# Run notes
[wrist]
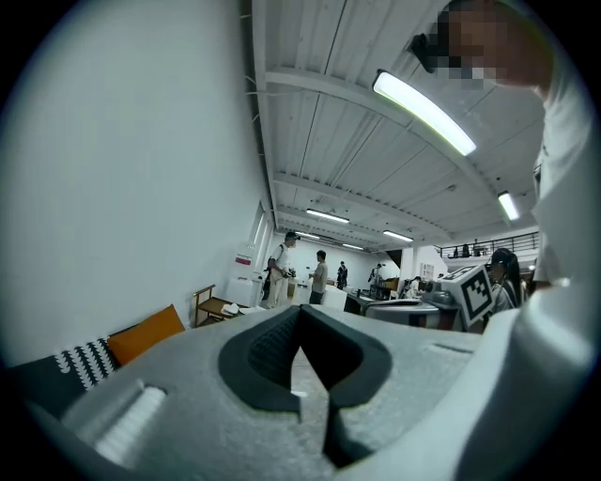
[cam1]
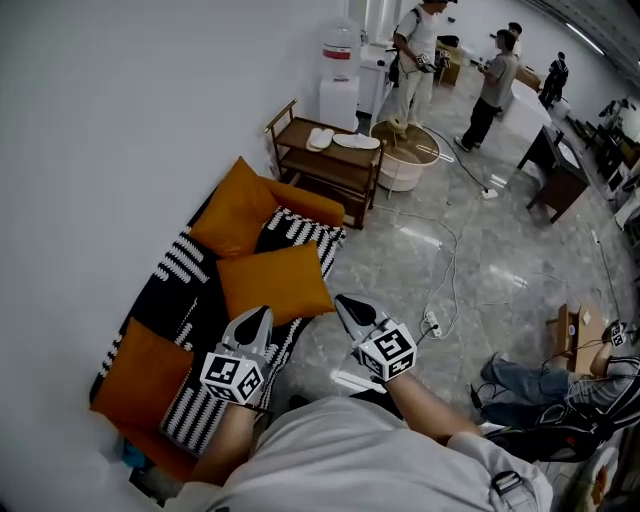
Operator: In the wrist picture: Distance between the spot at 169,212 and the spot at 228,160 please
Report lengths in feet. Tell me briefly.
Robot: Around 2.7 ft.
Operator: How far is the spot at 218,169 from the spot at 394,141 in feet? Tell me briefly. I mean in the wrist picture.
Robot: Close to 6.6 ft.
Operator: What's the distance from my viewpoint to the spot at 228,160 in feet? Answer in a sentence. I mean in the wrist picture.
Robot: The camera is 4.1 ft from the spot at 228,160.
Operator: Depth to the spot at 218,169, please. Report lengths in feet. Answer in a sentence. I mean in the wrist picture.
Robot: I'd say 3.7 ft.
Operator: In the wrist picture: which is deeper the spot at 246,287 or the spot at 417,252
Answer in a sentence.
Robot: It would be the spot at 417,252.
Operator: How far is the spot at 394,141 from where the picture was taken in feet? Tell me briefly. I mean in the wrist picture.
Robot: 4.5 ft or so.
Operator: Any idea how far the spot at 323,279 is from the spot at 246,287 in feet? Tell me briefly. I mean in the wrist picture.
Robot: Best guess: 5.8 ft.
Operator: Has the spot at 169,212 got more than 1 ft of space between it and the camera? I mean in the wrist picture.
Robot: yes
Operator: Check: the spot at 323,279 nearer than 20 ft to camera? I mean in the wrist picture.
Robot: yes
